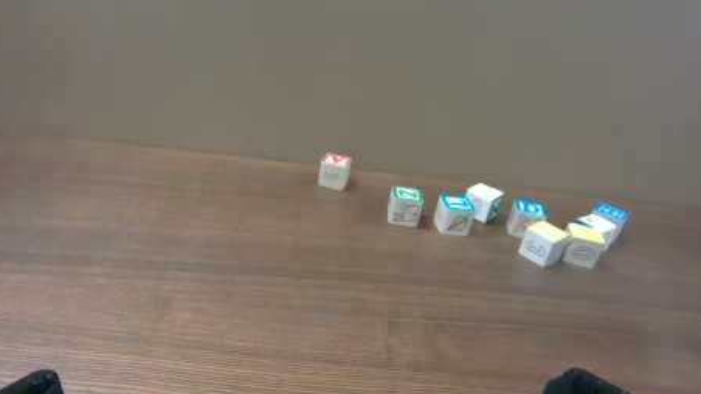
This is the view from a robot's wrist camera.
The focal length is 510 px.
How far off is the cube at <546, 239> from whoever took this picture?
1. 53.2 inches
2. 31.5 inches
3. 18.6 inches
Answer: 3
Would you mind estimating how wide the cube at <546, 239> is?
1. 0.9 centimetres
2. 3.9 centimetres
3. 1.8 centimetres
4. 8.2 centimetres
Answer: 2
